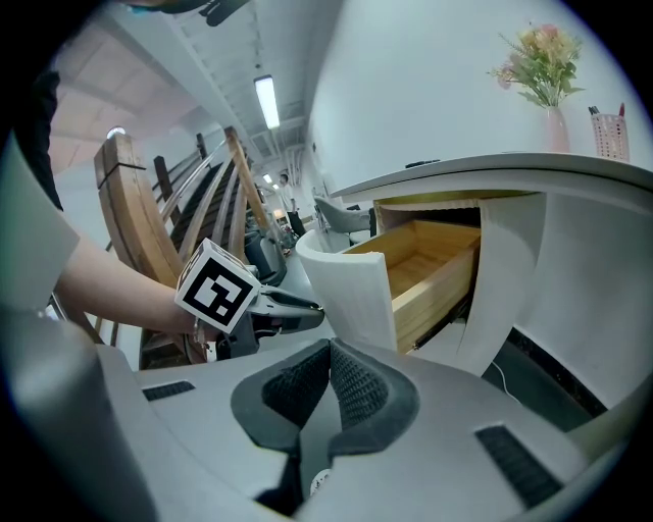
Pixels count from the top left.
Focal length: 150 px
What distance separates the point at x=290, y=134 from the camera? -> 289 centimetres
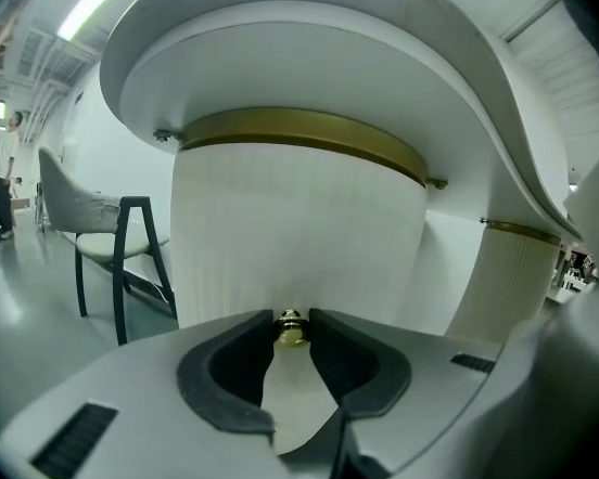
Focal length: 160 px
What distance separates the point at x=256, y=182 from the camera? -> 10 centimetres
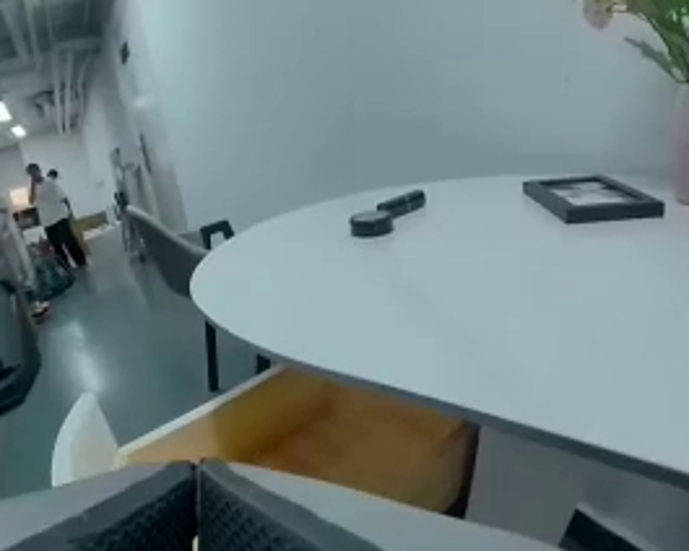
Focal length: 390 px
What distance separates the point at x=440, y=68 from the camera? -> 79 centimetres
